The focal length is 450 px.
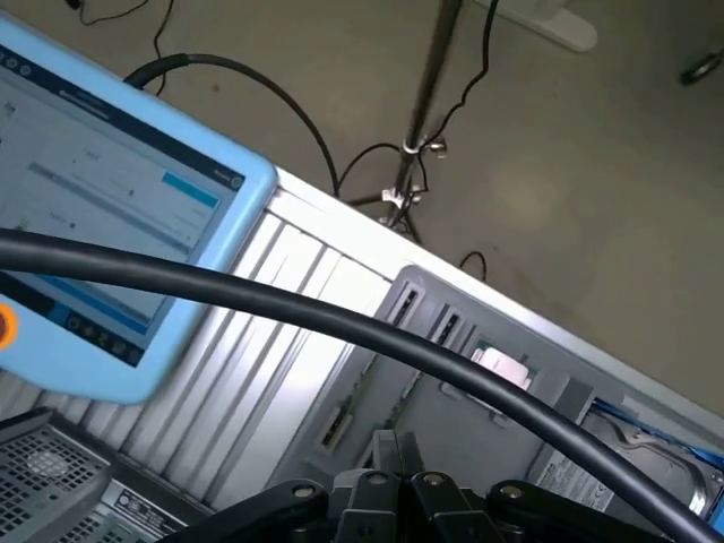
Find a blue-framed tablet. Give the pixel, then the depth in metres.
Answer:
(114, 216), 0.339 metres

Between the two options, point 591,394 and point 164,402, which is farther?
point 164,402

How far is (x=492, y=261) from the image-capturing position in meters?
1.237

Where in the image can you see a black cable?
(341, 322)

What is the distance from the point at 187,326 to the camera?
13.01 inches

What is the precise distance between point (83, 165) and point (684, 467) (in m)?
0.438

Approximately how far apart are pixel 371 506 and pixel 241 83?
1342 millimetres

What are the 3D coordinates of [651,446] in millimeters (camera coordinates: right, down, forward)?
(167, 97, 253)

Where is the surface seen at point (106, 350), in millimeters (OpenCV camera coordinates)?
(-189, 54, 328)

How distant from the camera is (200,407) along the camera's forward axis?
0.365 m

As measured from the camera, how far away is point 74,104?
0.345 m

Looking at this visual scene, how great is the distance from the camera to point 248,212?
13.29 inches

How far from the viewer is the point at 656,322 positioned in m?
1.230

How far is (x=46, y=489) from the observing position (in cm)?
29.6

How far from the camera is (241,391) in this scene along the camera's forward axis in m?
0.367

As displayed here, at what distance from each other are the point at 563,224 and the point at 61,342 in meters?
1.232

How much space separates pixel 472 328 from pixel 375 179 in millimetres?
940

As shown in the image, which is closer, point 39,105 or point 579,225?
point 39,105

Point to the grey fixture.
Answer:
(453, 341)

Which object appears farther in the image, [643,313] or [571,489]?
[643,313]
